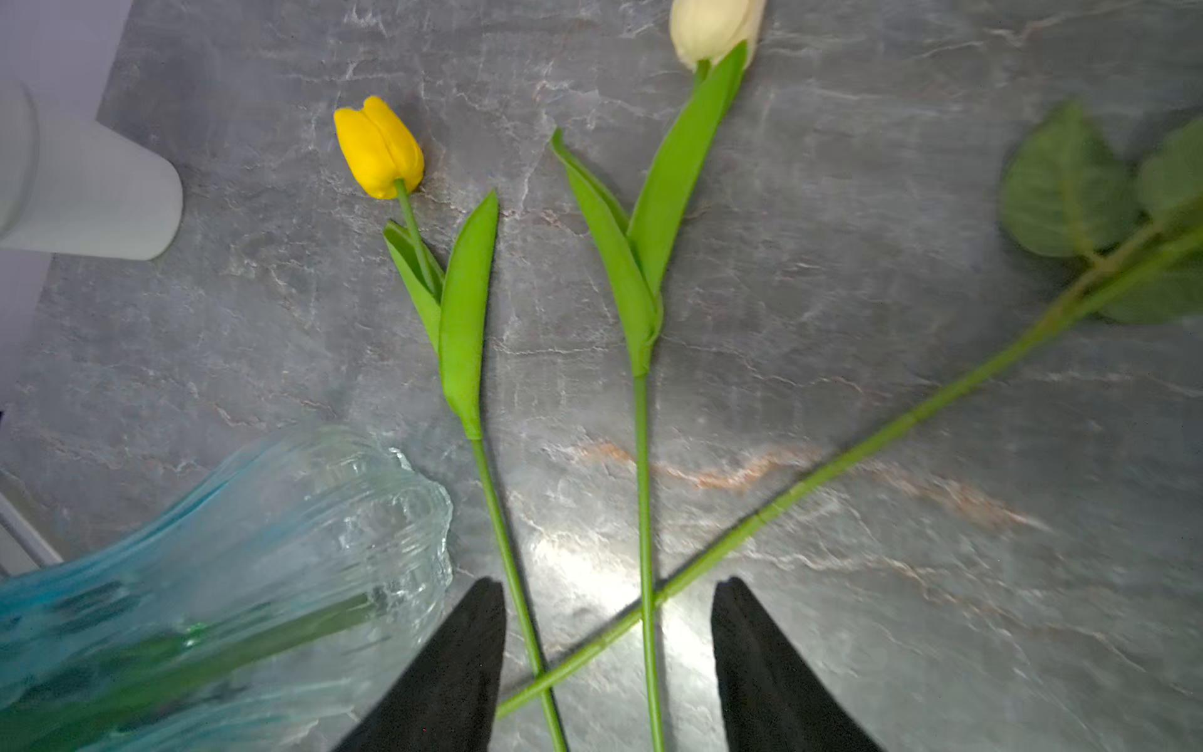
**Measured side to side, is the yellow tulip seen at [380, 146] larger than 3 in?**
no

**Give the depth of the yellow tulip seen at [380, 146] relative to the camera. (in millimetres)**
200

